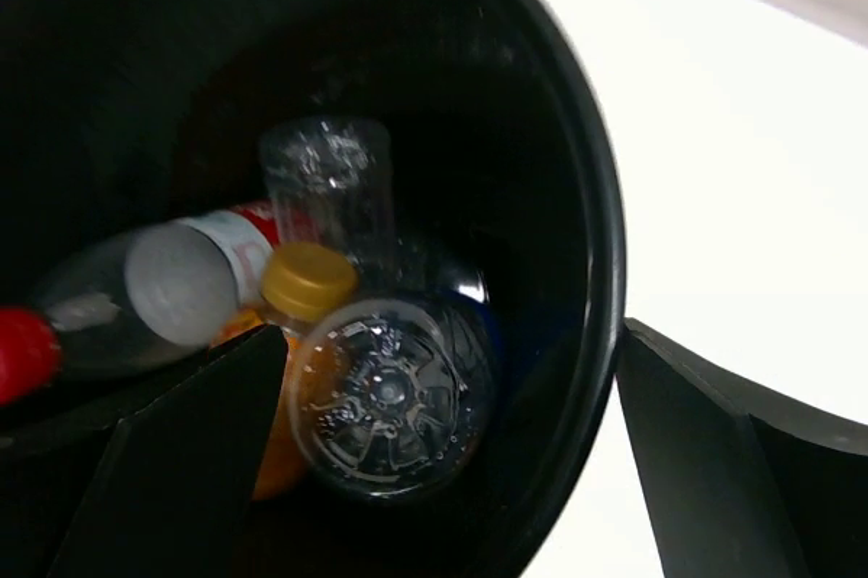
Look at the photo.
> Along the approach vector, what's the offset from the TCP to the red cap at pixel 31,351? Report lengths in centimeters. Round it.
2 centimetres.
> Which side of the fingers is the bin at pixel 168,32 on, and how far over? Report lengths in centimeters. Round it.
11 centimetres to the left.
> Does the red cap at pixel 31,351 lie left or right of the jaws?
Left.
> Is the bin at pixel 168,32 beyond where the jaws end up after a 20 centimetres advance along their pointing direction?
No.
